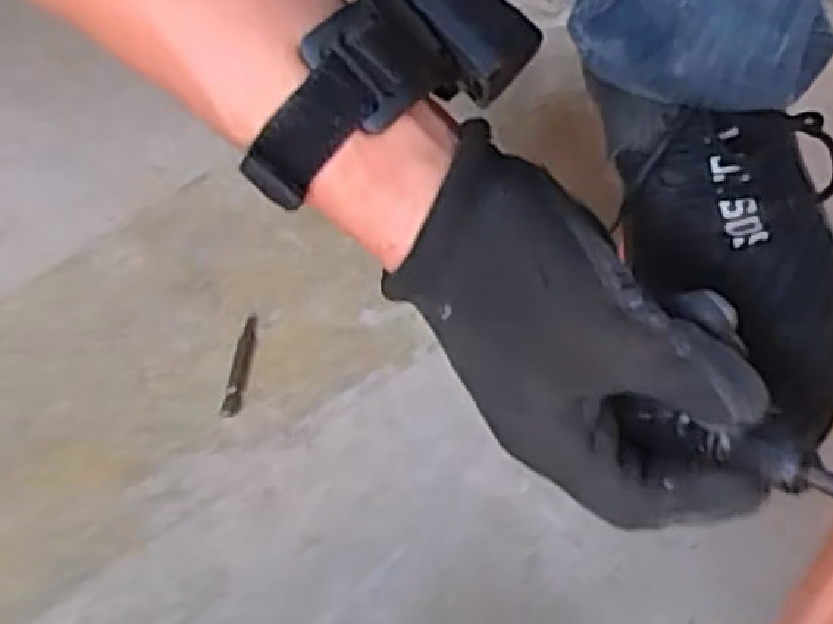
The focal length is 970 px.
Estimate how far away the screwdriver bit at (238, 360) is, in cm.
45.8
